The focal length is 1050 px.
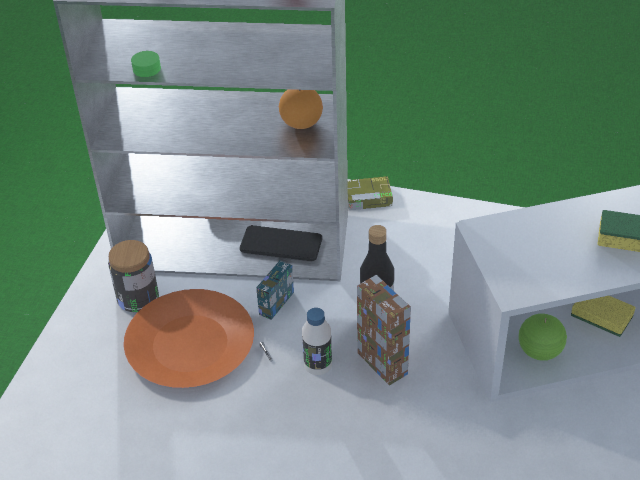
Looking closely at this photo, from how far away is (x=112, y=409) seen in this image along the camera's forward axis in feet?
5.854

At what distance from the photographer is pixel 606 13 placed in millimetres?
4104

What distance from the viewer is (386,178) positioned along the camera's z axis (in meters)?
2.161

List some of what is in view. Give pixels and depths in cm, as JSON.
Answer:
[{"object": "plate", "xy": [188, 338], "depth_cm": 189.0}, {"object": "bottle", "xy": [317, 343], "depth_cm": 176.7}]

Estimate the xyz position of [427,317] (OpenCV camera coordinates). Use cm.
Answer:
(19.7, 14.2, 191.5)

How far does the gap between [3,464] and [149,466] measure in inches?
9.47

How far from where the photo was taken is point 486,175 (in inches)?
134.62

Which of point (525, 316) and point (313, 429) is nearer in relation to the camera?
point (313, 429)

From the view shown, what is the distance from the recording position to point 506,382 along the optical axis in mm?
1783

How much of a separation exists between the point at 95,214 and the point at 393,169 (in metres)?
0.977

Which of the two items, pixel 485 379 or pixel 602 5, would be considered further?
pixel 602 5

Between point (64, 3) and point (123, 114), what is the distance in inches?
12.12

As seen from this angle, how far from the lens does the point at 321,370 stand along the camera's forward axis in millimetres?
1818

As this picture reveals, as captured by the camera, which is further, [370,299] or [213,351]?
[213,351]

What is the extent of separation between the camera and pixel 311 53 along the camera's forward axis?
5.755 ft

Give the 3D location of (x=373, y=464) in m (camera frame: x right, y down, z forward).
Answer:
(0.086, 0.362, 1.689)

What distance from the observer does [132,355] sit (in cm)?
184.5

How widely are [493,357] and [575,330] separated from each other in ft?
0.780
